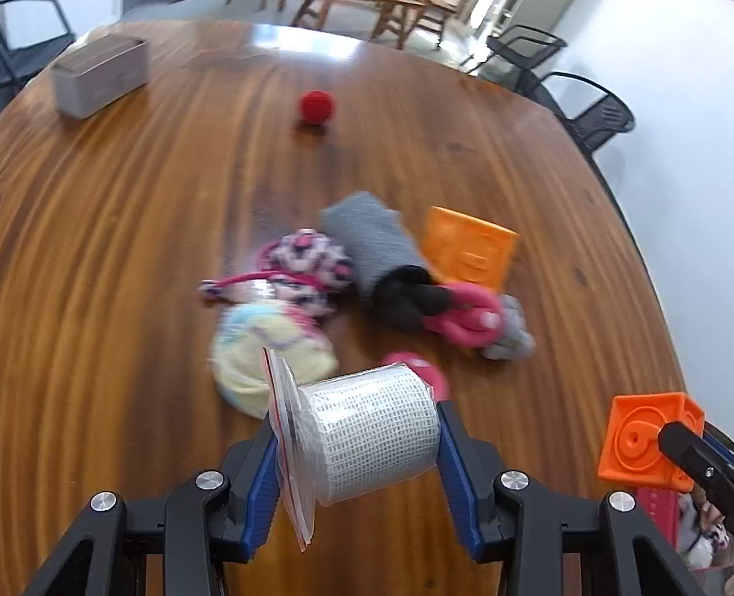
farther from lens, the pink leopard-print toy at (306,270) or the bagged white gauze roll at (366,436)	the pink leopard-print toy
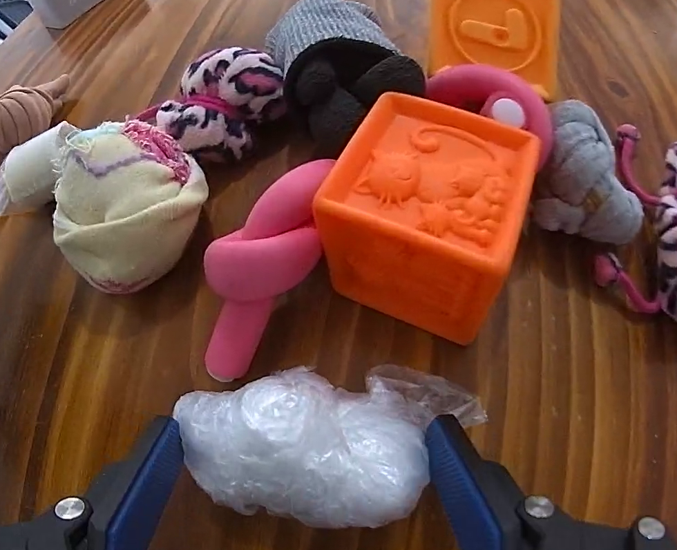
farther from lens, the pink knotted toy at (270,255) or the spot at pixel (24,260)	the spot at pixel (24,260)
